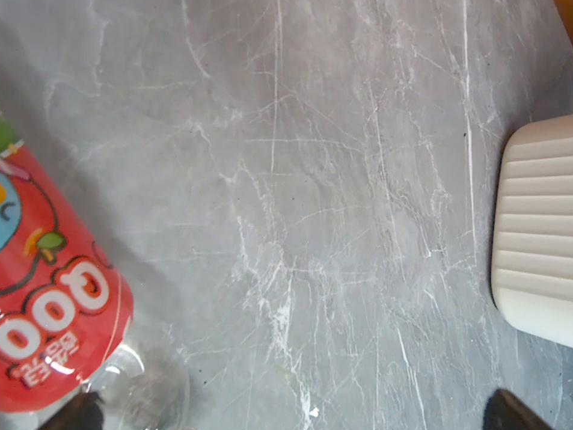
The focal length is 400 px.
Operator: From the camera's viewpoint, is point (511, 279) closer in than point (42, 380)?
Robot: No.
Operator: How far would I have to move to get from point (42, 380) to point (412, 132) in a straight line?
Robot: 0.290 meters.
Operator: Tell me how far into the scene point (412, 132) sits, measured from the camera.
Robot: 0.332 meters.
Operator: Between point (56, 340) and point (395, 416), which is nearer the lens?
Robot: Point (56, 340).
